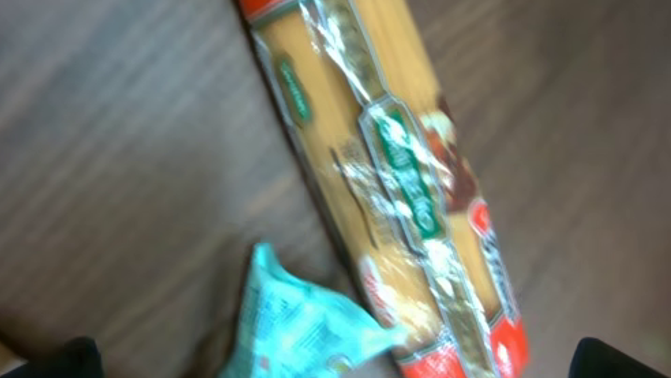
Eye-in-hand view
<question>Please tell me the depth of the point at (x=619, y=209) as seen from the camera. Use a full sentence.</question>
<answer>From the viewpoint of this photo, the point at (x=619, y=209) is 12.3in away.</answer>
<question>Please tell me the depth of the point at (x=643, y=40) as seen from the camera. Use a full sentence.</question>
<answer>From the viewpoint of this photo, the point at (x=643, y=40) is 12.1in away.</answer>
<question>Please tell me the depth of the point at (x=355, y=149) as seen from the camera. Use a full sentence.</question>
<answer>From the viewpoint of this photo, the point at (x=355, y=149) is 8.0in away.</answer>
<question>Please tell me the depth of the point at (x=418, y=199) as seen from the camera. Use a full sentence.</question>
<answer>From the viewpoint of this photo, the point at (x=418, y=199) is 8.2in away.</answer>
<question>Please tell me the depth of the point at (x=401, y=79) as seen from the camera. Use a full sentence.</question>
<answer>From the viewpoint of this photo, the point at (x=401, y=79) is 8.0in away.</answer>
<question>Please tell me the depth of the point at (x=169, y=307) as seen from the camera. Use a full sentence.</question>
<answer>From the viewpoint of this photo, the point at (x=169, y=307) is 8.4in away.</answer>
